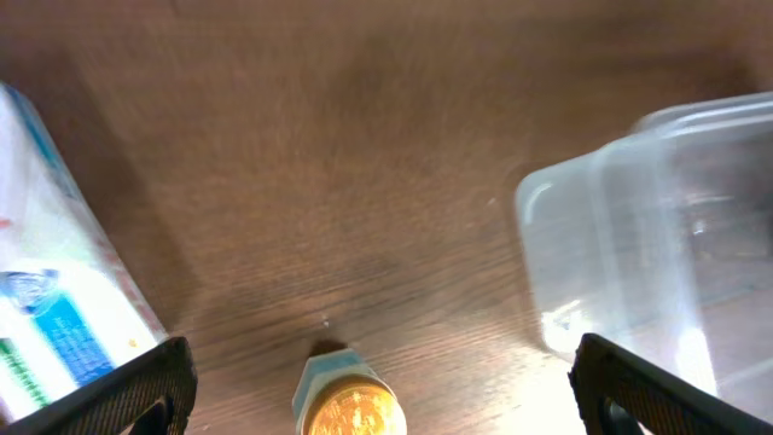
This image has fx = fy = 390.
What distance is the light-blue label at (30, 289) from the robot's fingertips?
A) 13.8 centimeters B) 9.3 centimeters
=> A
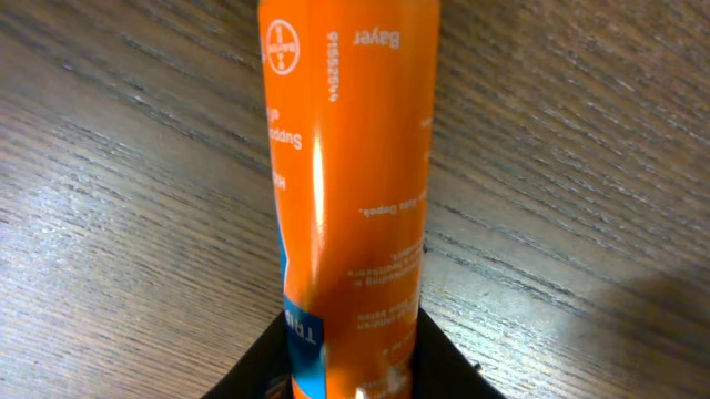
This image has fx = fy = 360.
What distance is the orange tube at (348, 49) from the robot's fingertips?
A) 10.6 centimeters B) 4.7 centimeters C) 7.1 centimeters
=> C
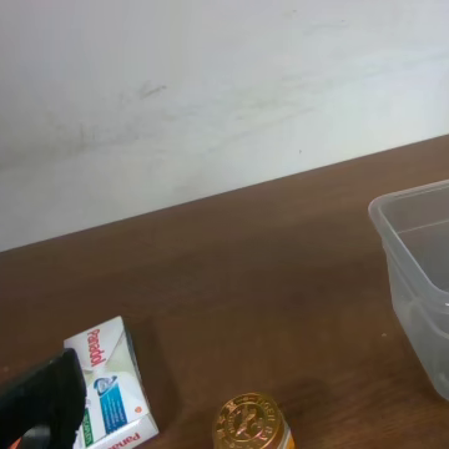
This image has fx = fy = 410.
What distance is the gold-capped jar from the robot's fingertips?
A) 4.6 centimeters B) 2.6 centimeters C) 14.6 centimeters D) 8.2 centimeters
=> C
